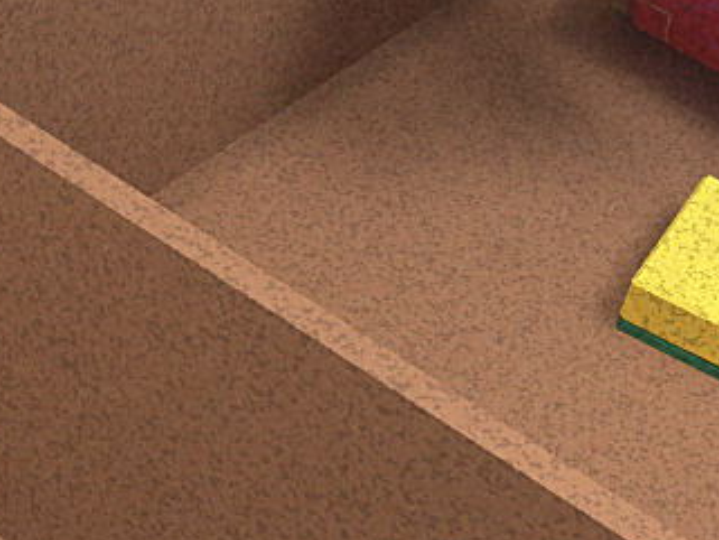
Which is the far one, the spot at (686, 355) or the spot at (377, 384)? Answer in a sentence.
The spot at (686, 355) is further away.
Which is the far one, the spot at (202, 341) or the spot at (614, 106)? Answer in a sentence.
The spot at (614, 106) is further away.
Which is the far one, the spot at (502, 213) or the spot at (552, 25)? Answer in a sentence.
The spot at (552, 25) is further away.
Let me know the depth of the spot at (646, 63). Report lengths in cm. Tell me briefly.
Maybe 89.6 cm.
